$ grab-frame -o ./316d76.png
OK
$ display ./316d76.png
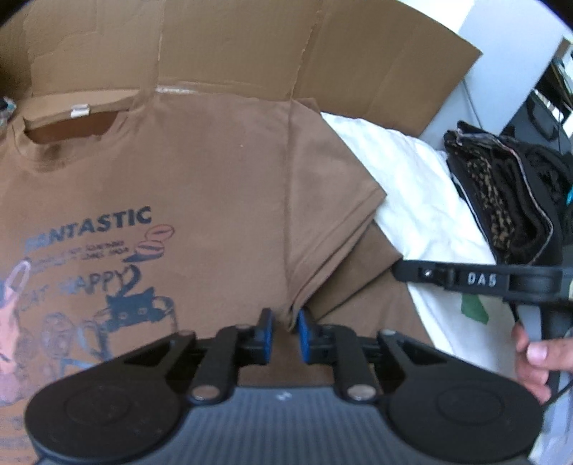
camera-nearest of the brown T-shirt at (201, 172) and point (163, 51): The brown T-shirt at (201, 172)
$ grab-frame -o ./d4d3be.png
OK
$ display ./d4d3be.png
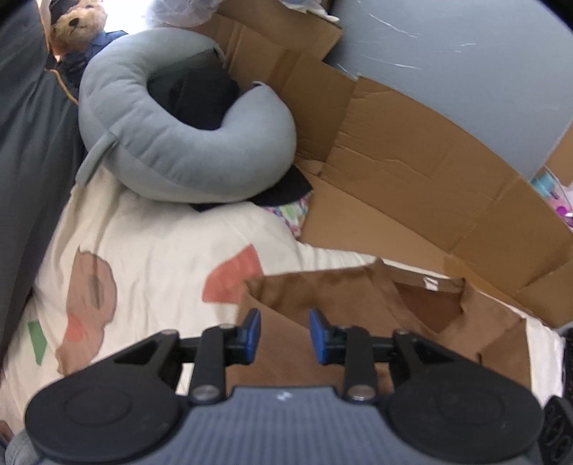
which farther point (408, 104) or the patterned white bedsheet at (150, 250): Point (408, 104)
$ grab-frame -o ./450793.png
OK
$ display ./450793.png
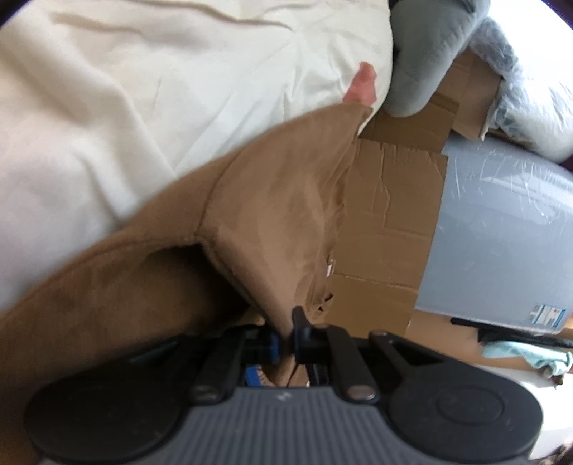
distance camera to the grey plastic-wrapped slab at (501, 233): 16.5 inches
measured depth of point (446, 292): 20.1 inches
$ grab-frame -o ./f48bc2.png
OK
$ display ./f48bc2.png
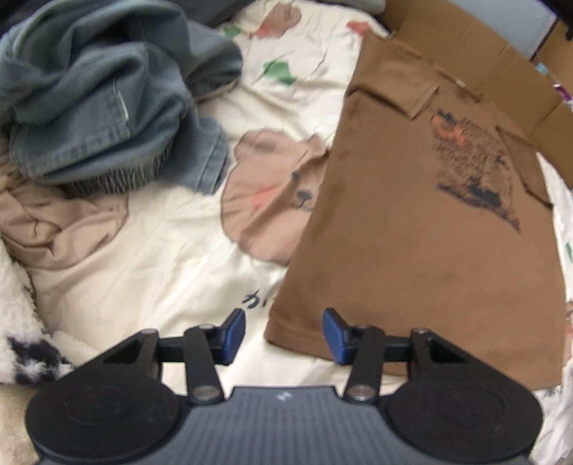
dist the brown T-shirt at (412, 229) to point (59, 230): 14.7 inches
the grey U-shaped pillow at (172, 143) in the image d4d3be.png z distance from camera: 8.1 inches
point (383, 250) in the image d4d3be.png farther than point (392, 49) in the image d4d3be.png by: 5.6 inches
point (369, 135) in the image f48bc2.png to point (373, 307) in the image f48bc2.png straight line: 8.7 inches
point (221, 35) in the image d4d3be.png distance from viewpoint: 11.3 inches
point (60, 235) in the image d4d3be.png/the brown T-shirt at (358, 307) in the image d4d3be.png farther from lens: The brown T-shirt at (358, 307) in the image d4d3be.png
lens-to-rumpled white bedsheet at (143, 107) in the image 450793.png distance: 2.5 inches
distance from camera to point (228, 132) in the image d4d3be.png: 9.9 inches
